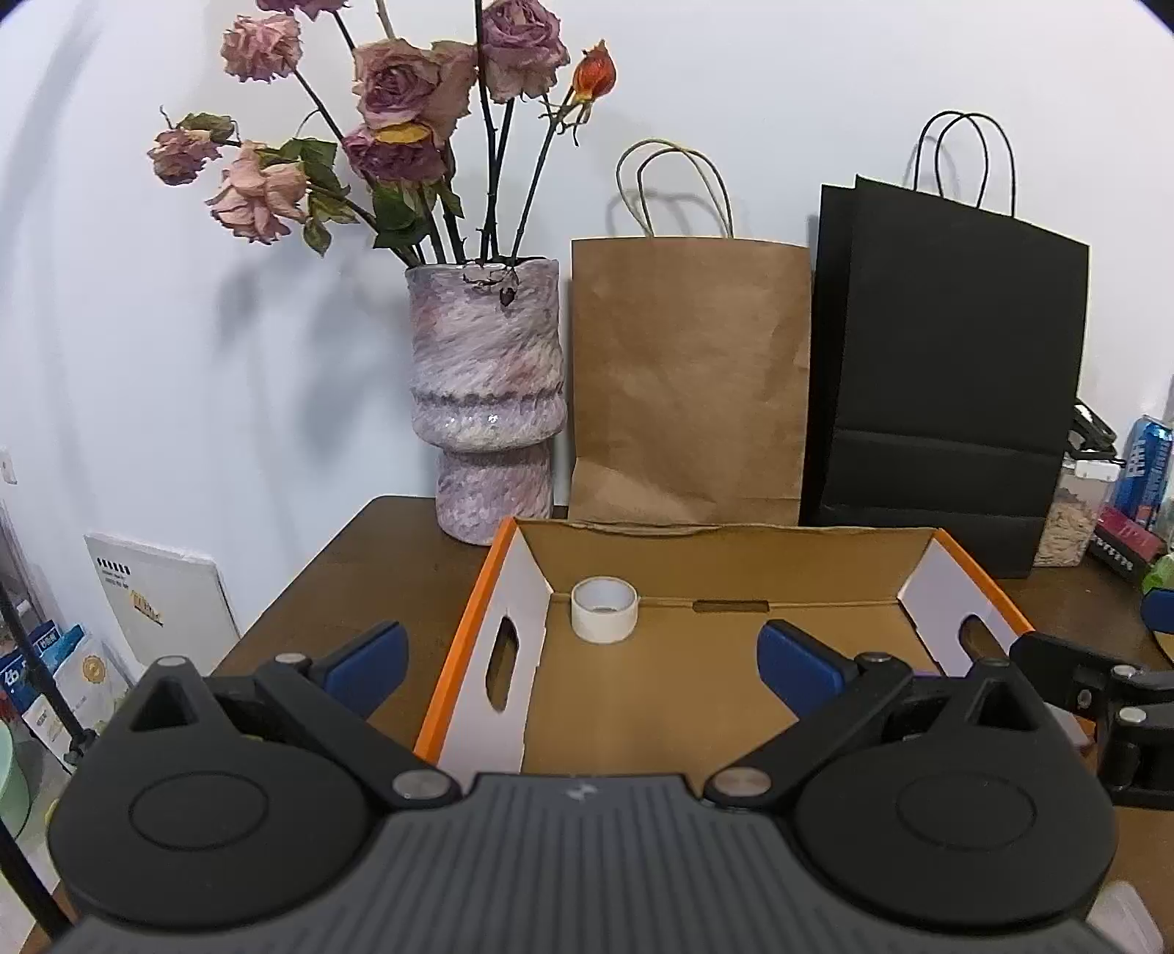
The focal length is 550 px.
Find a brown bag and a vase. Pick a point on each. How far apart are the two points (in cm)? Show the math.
Brown bag: pixel (690, 339), depth ≈ 43.0 cm
Vase: pixel (486, 359), depth ≈ 39.4 cm
Difference across the image ≈ 16.1 cm
Depth difference = 43.0 - 39.4 = 3.6 cm
Distance = sqrt(difference across the image^2 + depth difference^2) = sqrt(16.1^2 + 3.6^2) = 16.5 cm
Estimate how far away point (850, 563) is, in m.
0.374
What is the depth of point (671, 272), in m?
0.419
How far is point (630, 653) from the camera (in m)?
0.349
